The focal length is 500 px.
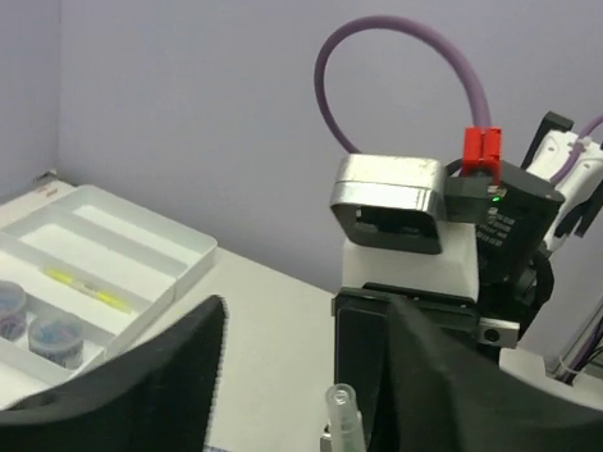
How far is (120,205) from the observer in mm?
908

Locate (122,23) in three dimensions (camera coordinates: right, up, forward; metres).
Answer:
(-0.299, 0.338, 0.859)

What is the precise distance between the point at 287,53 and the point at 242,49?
7.5 centimetres

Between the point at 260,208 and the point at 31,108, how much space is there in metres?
0.433

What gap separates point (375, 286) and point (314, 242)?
2.291ft

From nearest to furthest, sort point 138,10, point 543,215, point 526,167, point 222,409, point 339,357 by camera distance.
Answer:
point 339,357 < point 543,215 < point 526,167 < point 222,409 < point 138,10

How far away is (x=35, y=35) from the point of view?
846 millimetres

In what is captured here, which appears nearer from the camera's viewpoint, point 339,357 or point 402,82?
point 339,357

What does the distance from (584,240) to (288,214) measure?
0.493 meters

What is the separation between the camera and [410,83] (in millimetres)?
752

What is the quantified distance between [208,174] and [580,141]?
63.7 cm

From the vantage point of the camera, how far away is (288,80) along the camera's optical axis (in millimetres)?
809

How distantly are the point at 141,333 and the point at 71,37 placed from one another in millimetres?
552

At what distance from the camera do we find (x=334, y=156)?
837 mm

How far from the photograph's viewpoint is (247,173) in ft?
2.954

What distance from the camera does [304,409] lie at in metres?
0.649

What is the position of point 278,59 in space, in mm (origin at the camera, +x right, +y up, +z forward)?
(-36, 262, 800)

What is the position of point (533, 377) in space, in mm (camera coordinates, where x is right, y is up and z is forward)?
(393, -256, 813)

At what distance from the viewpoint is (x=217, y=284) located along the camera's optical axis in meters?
0.826

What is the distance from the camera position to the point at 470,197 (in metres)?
0.178

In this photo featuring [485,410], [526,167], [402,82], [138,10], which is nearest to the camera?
[485,410]

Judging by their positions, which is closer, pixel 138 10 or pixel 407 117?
pixel 407 117
